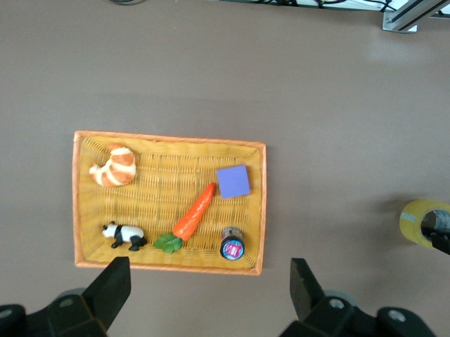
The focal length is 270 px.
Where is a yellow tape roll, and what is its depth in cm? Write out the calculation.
Position in the image: (416, 210)
Edges: (411, 241), (431, 200)
Apparent size = √((431 − 411)² + (241 − 200)²) = 46 px
Real size ≈ 10.5 cm
Distance from the camera = focal length × real size ÷ apparent size = 270 × 10.5 ÷ 46 = 61.6 cm
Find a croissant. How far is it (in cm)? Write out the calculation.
Position in the image: (117, 172)
Edges: (101, 185), (130, 150)
Apparent size = √((130 − 101)² + (185 − 150)²) = 45 px
Real size ≈ 9.7 cm
Distance from the camera = focal length × real size ÷ apparent size = 270 × 9.7 ÷ 45 = 58.2 cm
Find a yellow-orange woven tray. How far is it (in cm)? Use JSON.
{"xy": [176, 168], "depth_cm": 62.1}
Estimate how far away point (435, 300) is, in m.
0.666
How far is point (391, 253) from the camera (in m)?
0.657
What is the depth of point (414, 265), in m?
0.661
